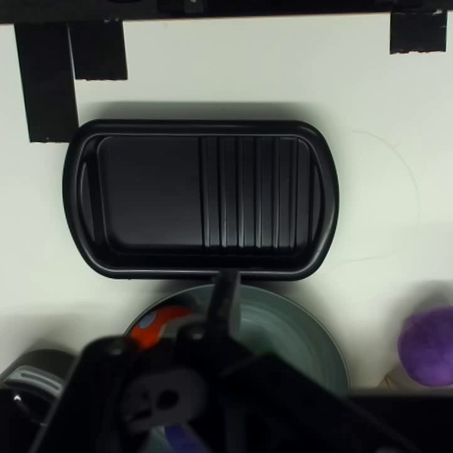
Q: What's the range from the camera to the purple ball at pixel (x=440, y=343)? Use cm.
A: approx. 42.8 cm
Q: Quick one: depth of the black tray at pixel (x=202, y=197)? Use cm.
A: approx. 45.6 cm
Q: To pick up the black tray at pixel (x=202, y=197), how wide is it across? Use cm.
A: approx. 15.0 cm
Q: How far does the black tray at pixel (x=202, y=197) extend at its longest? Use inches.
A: approx. 10.1 in
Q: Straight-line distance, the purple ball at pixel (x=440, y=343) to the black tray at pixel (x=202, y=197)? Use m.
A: approx. 0.264 m
